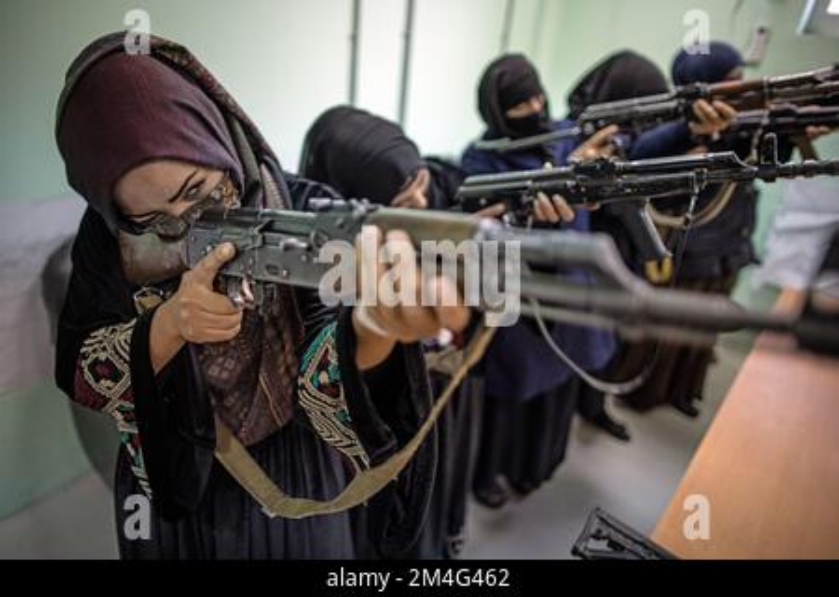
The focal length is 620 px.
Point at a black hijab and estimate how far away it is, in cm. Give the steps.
Location: (358, 155)
Edges: (306, 138), (424, 166)
Span in pixels = sqrt((424 - 306)**2 + (166 - 138)**2) = 121 px
Real span ~ 25.7 cm
Depth = focal length * real span / span in pixels = 620 * 25.7 / 121 = 131.7 cm
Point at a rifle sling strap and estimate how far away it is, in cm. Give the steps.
Location: (360, 480)
Edges: (252, 497), (493, 334)
Span in pixels = sqrt((493 - 252)**2 + (497 - 334)**2) = 291 px
Real span ~ 43.7 cm
Depth = focal length * real span / span in pixels = 620 * 43.7 / 291 = 93.1 cm
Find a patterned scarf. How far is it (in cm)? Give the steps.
Location: (261, 181)
Edges: (112, 36), (288, 420)
Span in pixels = sqrt((288 - 112)**2 + (420 - 36)**2) = 422 px
Real span ~ 59.4 cm
Depth = focal length * real span / span in pixels = 620 * 59.4 / 422 = 87.3 cm
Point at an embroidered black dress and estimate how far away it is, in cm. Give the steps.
Location: (187, 405)
Edges: (60, 111), (351, 555)
Span in pixels = sqrt((351 - 60)**2 + (555 - 111)**2) = 531 px
Real span ~ 75.8 cm
Depth = focal length * real span / span in pixels = 620 * 75.8 / 531 = 88.5 cm
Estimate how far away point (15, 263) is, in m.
0.98
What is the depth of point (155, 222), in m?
0.81
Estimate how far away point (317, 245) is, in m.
0.70
